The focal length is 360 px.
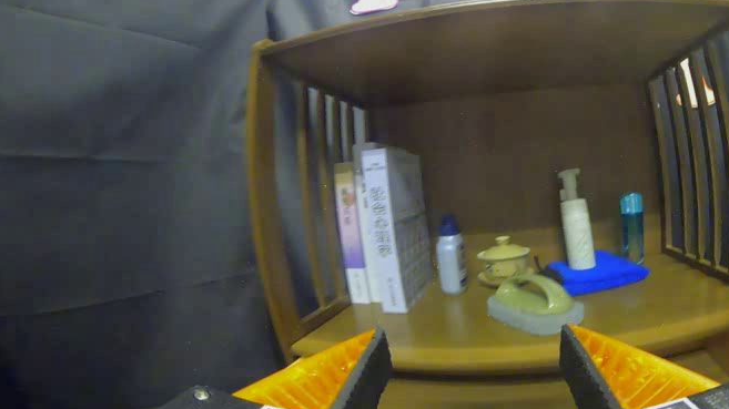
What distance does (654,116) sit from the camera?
0.456 metres

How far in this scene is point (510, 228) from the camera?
596 mm

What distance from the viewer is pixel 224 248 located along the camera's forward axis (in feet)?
3.096

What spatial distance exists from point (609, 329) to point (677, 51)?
421mm

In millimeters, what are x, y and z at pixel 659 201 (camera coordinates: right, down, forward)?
(507, 3, 483)

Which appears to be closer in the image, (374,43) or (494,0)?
(494,0)

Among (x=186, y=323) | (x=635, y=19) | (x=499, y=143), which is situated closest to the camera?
(x=635, y=19)

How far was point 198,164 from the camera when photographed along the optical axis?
944 mm

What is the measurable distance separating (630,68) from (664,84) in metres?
0.076

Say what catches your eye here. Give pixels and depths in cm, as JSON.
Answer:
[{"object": "blue tube", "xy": [631, 226], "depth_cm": 43.6}, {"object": "blue cloth", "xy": [598, 273], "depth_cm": 42.1}, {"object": "scrubbing brush", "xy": [535, 303], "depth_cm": 35.8}, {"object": "shelf board", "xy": [504, 42], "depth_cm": 35.4}, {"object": "white pump bottle", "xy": [576, 222], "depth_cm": 47.8}, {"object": "small lidded cup", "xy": [505, 258], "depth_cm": 48.4}]

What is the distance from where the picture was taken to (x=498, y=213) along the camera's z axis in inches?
23.75

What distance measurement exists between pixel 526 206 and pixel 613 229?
0.549ft

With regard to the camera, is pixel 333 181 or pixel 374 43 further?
pixel 333 181

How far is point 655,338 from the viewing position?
0.246 m

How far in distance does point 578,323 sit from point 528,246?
268 millimetres

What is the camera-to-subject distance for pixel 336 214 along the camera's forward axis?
53.2cm

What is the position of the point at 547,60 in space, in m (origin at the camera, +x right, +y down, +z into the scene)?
(0.233, -0.222, 0.402)

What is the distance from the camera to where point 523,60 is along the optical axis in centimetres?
41.0
